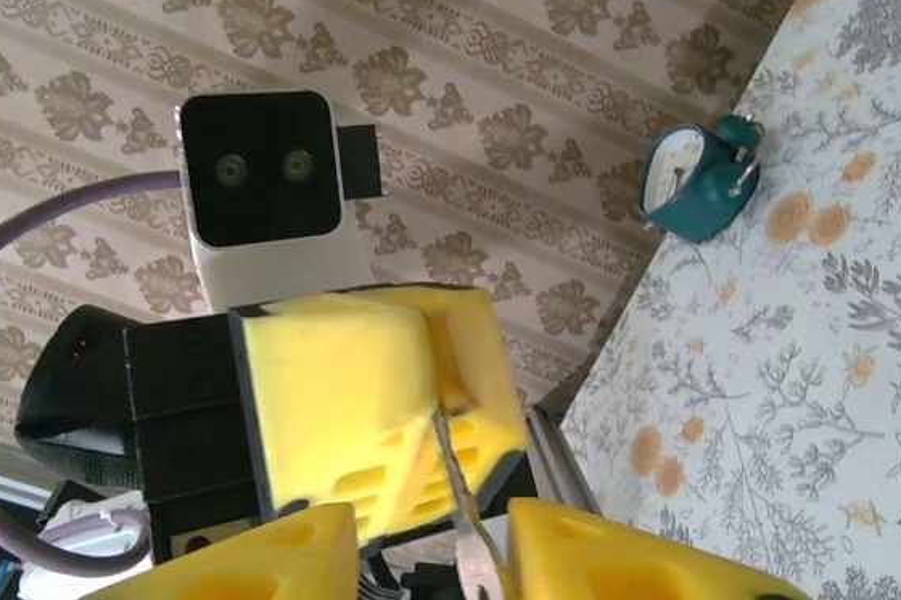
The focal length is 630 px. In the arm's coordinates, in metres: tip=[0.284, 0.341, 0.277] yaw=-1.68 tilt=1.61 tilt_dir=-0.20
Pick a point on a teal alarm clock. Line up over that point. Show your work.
Teal alarm clock: pixel (700, 177)
Spot straight below the gripper: right of the image
Gap right in the image: about 0.075 m, after correcting for the viewing angle (in raw pixels, the point is left of the landing spot)
Gap up in the image: about 0.395 m
Image right, in the arm's axes = (cos(yaw), sin(yaw)) = (cos(-1.68), sin(-1.68)) = (-0.109, -0.994)
Image up, in the arm's axes = (-sin(yaw), cos(yaw)) = (0.994, -0.109)
Move = gap right * image right + gap up * image up = 0.075 * (-0.109, -0.994) + 0.395 * (0.994, -0.109) = (0.384, -0.118) m
New position = tip + move = (0.284, 0.341) + (0.384, -0.118) = (0.668, 0.223) m
Distance to move = sqrt(0.384^2 + (-0.118)^2) = 0.402 m
Lined up before moving (within 0.02 m)? 0.402 >= 0.02, so no
